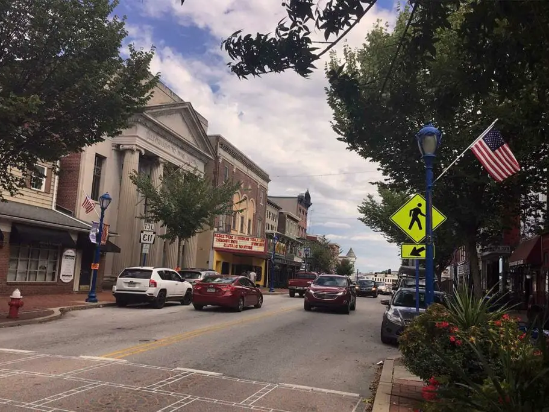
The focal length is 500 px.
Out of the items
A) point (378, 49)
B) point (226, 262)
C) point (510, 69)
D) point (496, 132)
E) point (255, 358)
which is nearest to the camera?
point (510, 69)

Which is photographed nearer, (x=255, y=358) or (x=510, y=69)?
(x=510, y=69)

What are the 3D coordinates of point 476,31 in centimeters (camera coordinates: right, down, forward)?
(200, -173, 502)

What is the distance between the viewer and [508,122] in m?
13.1

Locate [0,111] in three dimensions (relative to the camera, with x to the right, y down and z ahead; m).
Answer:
(-6.24, -2.15, 11.35)

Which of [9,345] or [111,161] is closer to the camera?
[9,345]

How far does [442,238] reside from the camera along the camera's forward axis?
2797 cm

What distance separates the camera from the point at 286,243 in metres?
66.6

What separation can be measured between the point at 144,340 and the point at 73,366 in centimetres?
310

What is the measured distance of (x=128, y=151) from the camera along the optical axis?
30.6m

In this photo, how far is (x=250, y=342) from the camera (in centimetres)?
1150

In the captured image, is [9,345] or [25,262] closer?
[9,345]

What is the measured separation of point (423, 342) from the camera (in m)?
6.15

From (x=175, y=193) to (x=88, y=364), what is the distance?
68.6 ft

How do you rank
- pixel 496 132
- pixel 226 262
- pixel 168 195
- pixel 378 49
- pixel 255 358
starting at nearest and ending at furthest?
pixel 255 358
pixel 496 132
pixel 378 49
pixel 168 195
pixel 226 262

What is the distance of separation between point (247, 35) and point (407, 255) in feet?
23.3

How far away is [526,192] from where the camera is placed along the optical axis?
1715cm

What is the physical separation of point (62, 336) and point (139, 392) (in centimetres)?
557

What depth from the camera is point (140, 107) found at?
591 inches

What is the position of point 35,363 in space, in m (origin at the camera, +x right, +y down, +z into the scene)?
(-3.84, 2.53, 8.05)

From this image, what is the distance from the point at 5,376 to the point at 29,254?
53.7 feet

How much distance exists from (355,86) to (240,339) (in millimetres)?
7907

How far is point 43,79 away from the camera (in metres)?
13.1
